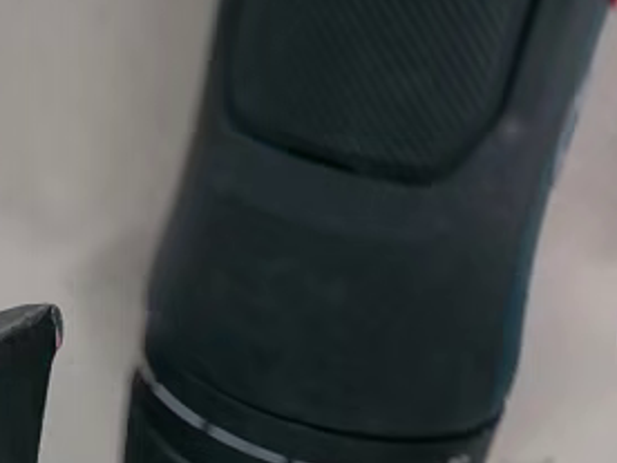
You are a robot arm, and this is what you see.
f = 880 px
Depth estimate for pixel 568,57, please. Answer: 7.4 cm
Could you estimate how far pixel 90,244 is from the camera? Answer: 10.2 cm
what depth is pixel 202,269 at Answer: 8.3 cm
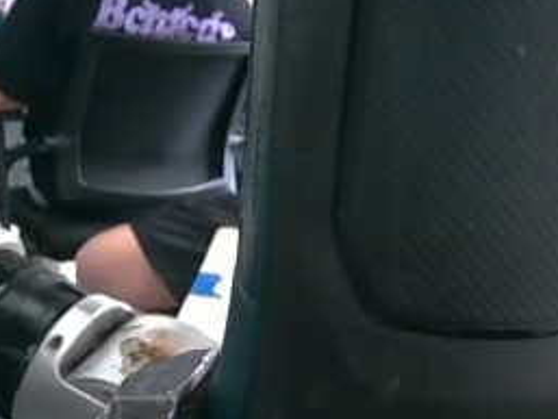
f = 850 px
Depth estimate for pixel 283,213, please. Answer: 6.8 cm
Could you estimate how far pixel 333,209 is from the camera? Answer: 6.6 cm
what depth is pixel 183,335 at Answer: 28.2 cm
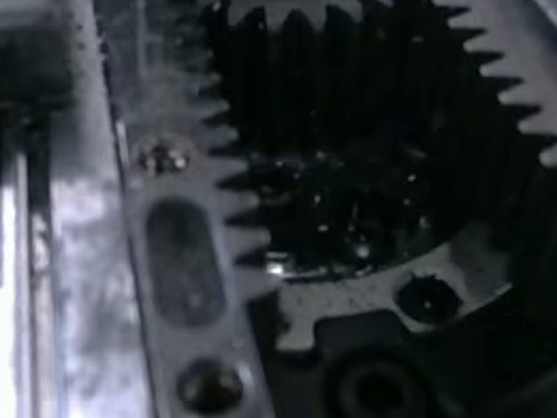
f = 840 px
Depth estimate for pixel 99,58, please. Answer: 5.5 cm
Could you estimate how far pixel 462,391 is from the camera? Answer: 5.5 cm
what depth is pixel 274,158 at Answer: 6.6 cm
